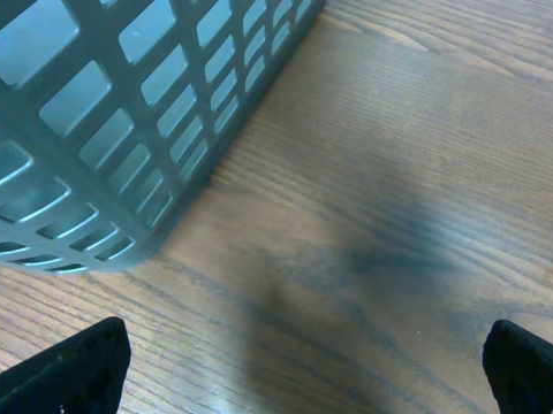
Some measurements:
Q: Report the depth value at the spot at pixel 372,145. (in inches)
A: 10.5 inches.
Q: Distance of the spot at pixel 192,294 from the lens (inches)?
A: 9.0 inches.
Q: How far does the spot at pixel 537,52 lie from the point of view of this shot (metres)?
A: 0.299 metres.
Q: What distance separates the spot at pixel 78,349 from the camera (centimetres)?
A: 8.3 centimetres.
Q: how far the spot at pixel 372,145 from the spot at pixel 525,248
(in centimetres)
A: 12.2 centimetres.
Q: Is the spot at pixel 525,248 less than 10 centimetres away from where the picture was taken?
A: No.
